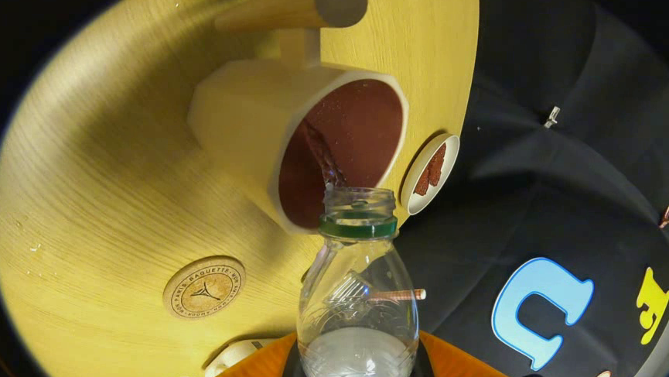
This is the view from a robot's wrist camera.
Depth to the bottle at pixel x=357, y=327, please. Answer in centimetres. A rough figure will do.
8 cm.
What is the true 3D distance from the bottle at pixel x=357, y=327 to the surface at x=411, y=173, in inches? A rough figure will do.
16 in.
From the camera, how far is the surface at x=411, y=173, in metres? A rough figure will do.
0.45 m.
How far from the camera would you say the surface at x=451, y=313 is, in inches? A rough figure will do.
19 in.
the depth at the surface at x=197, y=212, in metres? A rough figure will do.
0.18 m.
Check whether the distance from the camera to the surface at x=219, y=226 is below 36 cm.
Yes.
